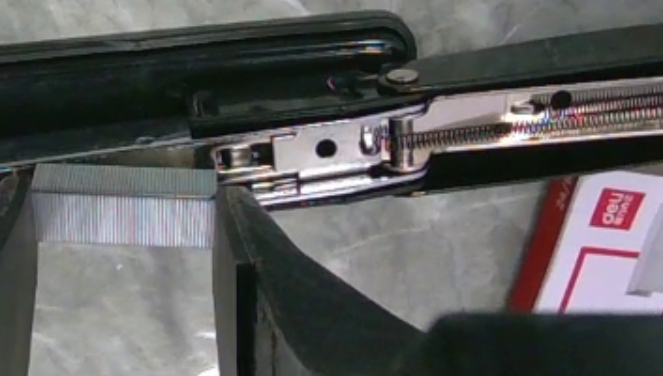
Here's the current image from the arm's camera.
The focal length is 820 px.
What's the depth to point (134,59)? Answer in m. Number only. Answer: 0.164
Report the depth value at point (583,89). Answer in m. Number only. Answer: 0.167
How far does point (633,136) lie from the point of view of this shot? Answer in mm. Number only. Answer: 173
